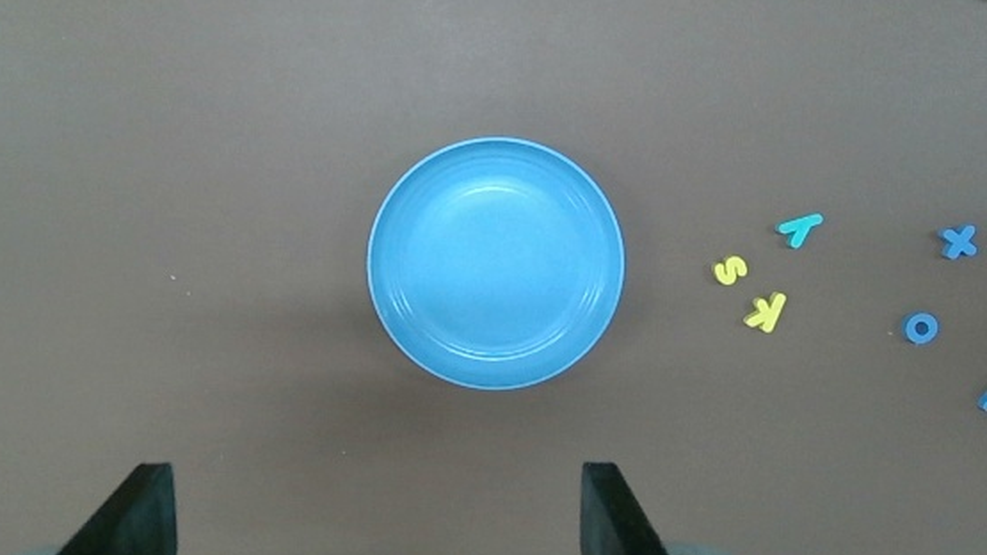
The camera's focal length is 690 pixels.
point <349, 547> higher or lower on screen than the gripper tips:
lower
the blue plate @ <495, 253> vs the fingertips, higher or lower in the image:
higher
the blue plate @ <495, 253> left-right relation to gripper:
right
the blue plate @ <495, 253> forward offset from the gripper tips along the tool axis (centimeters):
38.6
